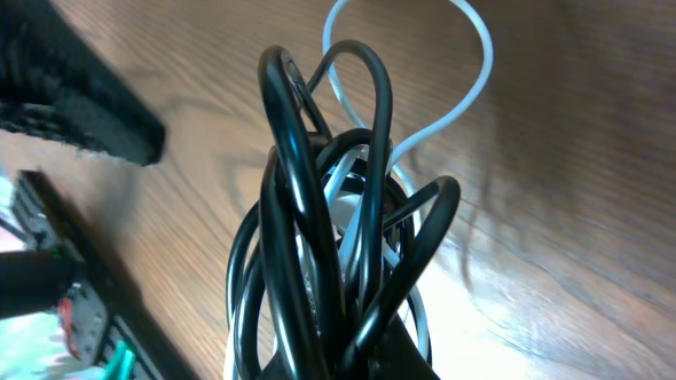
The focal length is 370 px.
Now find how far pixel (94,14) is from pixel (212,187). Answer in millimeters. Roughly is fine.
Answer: 309 millimeters
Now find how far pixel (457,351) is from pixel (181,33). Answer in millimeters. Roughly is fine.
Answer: 333 millimeters
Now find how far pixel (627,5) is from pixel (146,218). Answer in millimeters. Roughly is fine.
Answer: 372 millimeters
